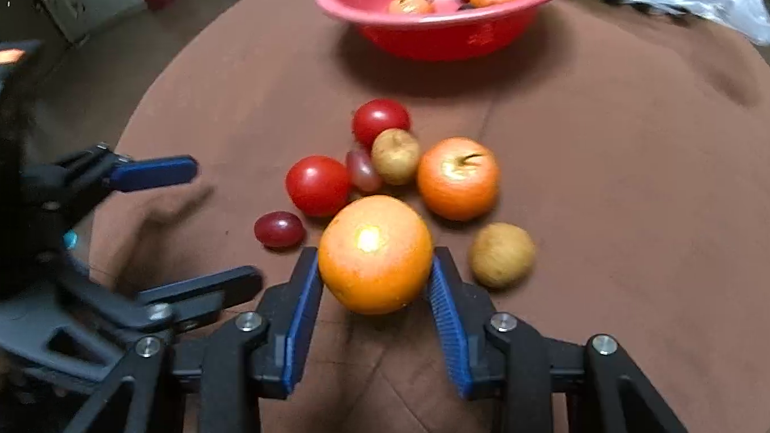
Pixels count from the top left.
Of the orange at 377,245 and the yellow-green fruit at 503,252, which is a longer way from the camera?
The yellow-green fruit.
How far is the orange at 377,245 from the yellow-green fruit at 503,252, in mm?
Roughly 55 mm.
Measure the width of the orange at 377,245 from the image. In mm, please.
Roughly 38 mm.
